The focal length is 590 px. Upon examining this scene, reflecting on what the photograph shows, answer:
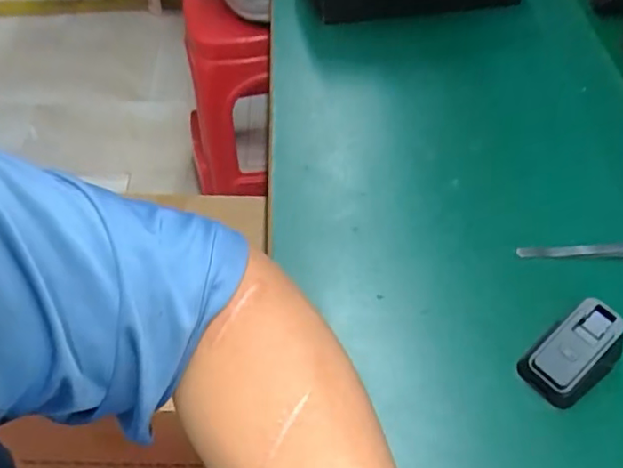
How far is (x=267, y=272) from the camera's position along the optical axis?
0.350 m

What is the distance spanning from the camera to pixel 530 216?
467 millimetres

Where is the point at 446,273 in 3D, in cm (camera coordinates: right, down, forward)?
(10.2, 3.0, 44.5)

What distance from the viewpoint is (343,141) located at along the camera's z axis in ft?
1.762

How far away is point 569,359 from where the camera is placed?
0.364 meters

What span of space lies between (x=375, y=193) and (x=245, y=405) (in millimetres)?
232

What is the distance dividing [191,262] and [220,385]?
0.220 feet

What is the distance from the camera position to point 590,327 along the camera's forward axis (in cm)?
37.2

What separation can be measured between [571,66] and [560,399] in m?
0.342

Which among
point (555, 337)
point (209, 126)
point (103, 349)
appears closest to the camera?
point (103, 349)

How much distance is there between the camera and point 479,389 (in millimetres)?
385

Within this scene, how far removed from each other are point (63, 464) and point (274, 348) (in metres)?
0.699

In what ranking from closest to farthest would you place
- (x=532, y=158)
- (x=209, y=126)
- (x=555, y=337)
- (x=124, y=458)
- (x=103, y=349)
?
(x=103, y=349) < (x=555, y=337) < (x=532, y=158) < (x=124, y=458) < (x=209, y=126)

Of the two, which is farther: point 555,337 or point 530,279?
point 530,279

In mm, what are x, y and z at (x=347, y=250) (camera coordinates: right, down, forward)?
(28, 13, 462)

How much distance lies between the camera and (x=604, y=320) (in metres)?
0.371

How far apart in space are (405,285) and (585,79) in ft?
0.940

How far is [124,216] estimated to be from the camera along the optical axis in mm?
307

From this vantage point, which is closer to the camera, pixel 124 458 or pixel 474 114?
pixel 474 114

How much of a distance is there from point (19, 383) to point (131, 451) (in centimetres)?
63.8

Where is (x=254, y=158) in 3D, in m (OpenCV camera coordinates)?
(-0.144, -0.192, 1.530)

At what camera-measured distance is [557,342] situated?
0.372 metres

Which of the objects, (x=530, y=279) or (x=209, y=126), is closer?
(x=530, y=279)
